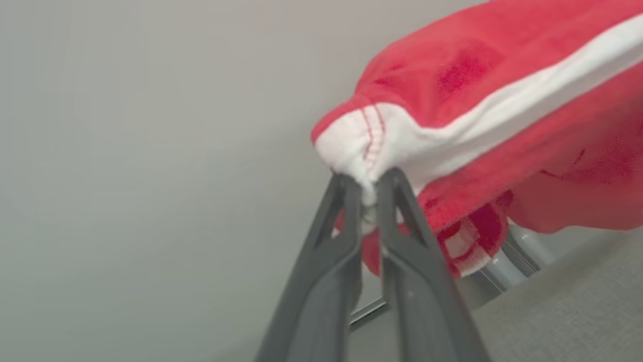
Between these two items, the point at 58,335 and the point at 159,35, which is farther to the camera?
the point at 58,335

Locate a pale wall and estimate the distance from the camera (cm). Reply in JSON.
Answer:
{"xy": [75, 30], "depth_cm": 29.8}

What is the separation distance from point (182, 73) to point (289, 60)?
8.9 centimetres

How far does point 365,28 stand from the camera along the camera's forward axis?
1.285ft

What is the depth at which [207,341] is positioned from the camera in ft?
1.754

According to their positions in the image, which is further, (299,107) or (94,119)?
(299,107)

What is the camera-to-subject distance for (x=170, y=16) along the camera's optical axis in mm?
320

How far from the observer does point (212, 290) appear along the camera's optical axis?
0.494 metres

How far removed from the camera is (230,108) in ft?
1.260

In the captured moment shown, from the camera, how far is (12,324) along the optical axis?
1.318ft

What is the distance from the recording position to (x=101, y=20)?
0.992 feet

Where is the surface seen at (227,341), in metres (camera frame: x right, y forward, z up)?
(-0.109, 0.552, -0.190)

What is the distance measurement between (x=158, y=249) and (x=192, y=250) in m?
0.032

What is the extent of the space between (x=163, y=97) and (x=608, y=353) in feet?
1.200

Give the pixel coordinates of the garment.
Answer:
[577,75]

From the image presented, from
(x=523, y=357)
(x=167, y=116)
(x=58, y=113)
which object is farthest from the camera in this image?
(x=167, y=116)

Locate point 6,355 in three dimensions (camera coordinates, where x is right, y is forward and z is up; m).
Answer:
(-0.270, 0.416, -0.150)

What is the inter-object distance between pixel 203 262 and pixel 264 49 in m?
0.225

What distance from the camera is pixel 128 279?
0.434m
